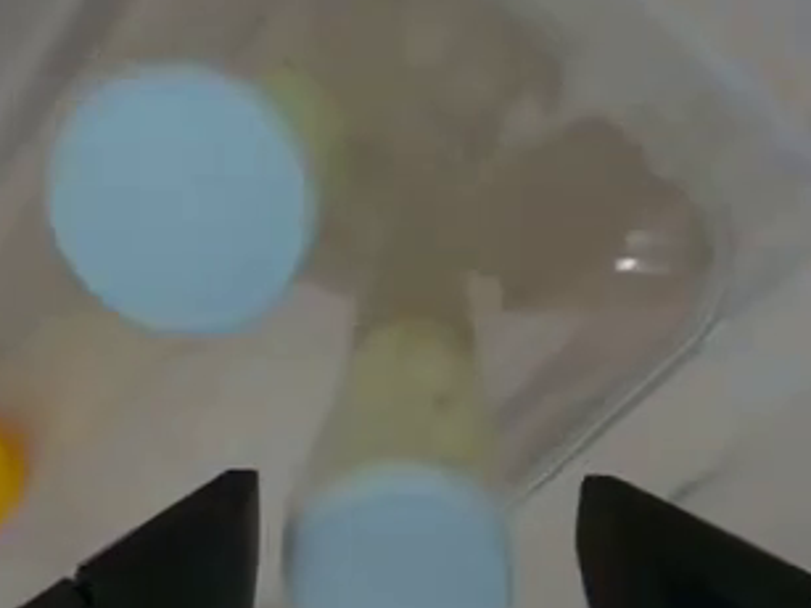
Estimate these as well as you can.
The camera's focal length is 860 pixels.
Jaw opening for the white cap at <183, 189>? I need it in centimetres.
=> 2.7 centimetres
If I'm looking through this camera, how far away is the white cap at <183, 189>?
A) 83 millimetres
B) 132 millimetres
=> A
